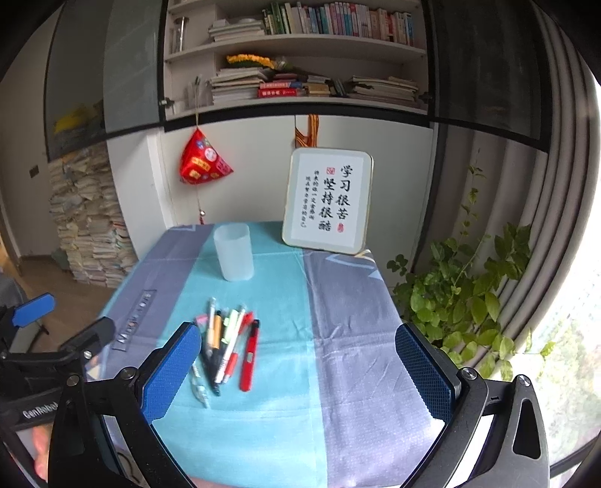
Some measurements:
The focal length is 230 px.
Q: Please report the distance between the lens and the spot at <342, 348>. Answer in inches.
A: 12.4 inches.
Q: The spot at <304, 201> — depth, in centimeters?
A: 52.9 centimeters.
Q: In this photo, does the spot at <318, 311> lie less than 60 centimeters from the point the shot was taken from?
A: Yes.
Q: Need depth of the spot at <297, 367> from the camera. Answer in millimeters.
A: 292 millimeters.
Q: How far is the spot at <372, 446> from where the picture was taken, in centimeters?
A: 19.0 centimeters.
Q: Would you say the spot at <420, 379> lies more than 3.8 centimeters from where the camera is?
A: Yes.
